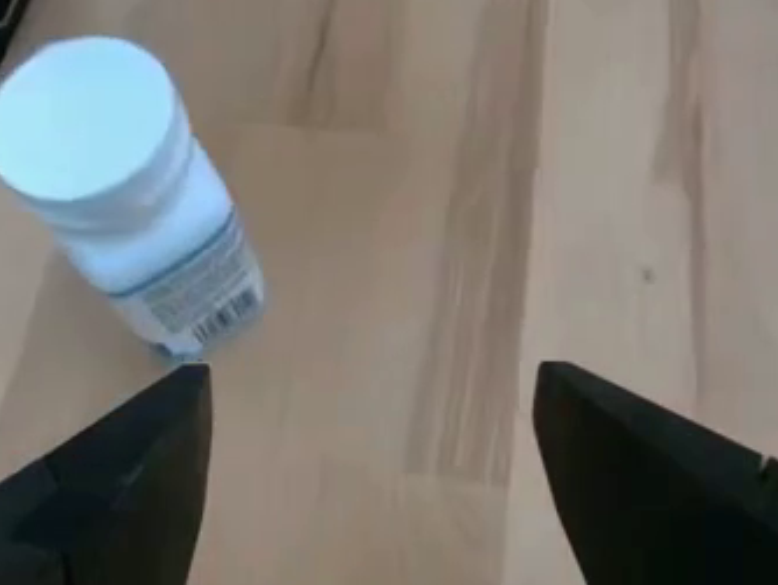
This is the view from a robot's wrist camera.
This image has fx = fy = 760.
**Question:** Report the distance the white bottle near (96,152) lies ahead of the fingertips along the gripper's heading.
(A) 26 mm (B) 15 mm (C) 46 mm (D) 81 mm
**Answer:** C

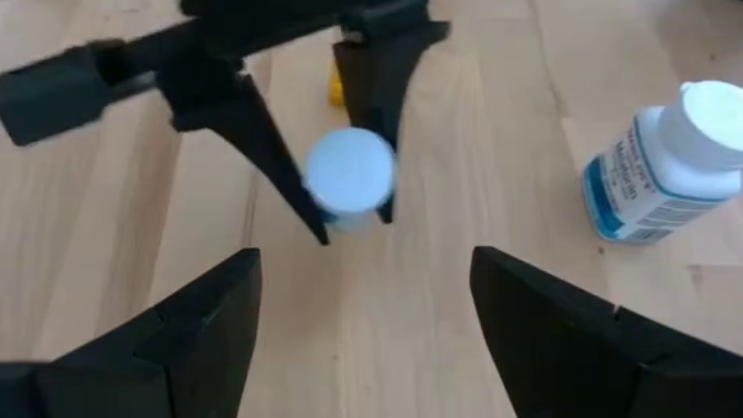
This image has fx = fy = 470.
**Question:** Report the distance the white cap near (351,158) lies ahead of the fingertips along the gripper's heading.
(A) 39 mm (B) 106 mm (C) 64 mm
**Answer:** A

